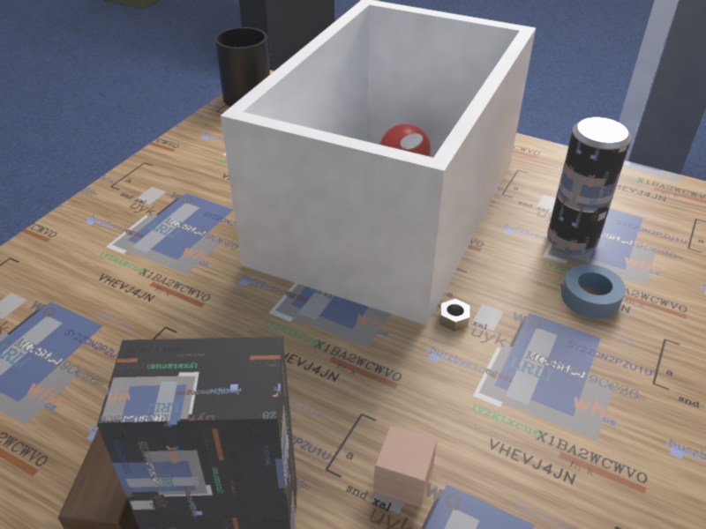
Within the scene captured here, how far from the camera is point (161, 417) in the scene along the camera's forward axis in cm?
35.3

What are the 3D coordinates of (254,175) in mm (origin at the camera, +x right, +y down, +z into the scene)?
(-87, -80, 603)

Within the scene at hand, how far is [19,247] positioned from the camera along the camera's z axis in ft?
2.328

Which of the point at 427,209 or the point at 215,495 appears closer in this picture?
the point at 215,495

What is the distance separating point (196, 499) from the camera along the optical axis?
0.401m

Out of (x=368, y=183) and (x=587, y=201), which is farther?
(x=587, y=201)

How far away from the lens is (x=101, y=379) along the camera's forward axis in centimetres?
57.8

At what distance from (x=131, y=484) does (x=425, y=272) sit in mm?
300

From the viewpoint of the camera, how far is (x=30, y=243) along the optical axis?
2.343 feet

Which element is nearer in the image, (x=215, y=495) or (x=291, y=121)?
(x=215, y=495)

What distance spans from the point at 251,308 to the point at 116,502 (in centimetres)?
23.9

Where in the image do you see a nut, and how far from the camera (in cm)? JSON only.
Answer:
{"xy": [455, 309], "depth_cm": 63.5}

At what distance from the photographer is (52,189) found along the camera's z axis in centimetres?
219.5

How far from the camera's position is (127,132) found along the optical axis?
96.97 inches

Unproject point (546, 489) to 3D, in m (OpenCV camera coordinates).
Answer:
(0.143, 0.167, 0.502)

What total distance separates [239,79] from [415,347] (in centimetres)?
48.4

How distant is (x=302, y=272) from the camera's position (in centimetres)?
65.7

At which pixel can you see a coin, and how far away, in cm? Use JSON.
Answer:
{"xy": [411, 141], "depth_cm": 74.5}

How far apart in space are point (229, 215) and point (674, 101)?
176.8 centimetres
